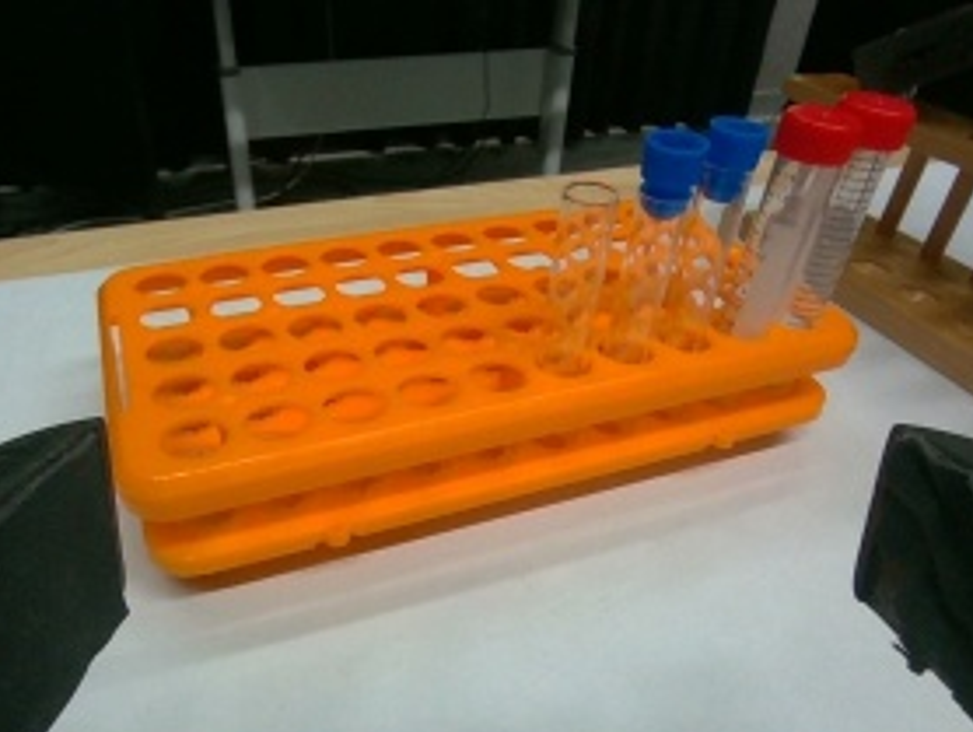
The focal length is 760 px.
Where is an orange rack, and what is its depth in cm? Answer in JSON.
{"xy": [337, 404], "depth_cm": 22.1}
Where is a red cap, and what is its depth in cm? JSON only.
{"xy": [817, 141], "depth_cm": 20.4}
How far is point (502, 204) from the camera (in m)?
0.506
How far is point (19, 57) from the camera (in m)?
1.588
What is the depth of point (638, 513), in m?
0.254
